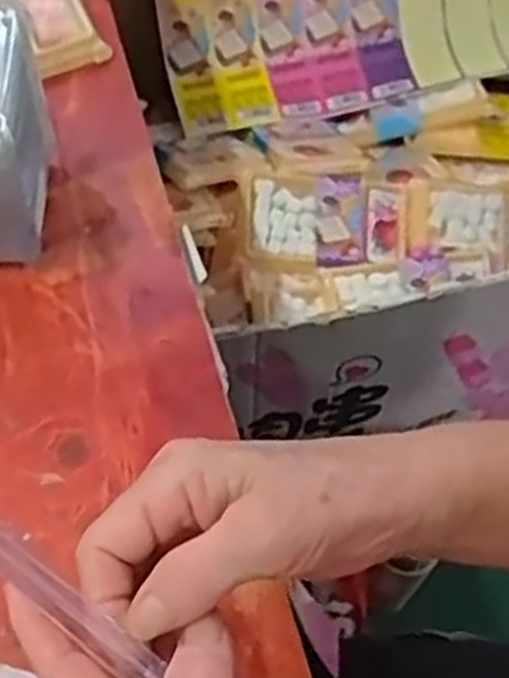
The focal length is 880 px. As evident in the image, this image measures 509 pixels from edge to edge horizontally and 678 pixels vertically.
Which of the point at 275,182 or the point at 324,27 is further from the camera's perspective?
the point at 324,27

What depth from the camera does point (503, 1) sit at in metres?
0.85

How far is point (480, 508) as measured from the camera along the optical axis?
310mm

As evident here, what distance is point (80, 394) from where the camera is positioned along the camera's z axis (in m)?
0.45

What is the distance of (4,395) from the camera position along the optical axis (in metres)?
0.45

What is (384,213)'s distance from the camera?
74.9cm

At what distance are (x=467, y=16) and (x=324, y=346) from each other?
0.36 meters

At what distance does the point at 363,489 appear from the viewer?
28.5 centimetres

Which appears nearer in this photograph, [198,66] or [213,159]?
[213,159]

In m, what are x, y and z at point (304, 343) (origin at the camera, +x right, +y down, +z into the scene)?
(0.033, 0.006, 0.635)

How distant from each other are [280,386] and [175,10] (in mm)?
352

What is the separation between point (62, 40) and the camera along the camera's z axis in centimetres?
56.4

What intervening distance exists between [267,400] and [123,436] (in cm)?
27.7

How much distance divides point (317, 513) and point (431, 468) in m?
0.05

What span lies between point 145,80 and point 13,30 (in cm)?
38.8

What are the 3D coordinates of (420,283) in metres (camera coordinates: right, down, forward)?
(0.124, -0.037, 0.713)

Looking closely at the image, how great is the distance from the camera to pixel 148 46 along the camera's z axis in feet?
2.72

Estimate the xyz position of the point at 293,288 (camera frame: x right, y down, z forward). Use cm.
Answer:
(2.9, -3.5, 72.0)

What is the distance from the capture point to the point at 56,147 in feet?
1.73

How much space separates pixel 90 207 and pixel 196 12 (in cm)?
38.2
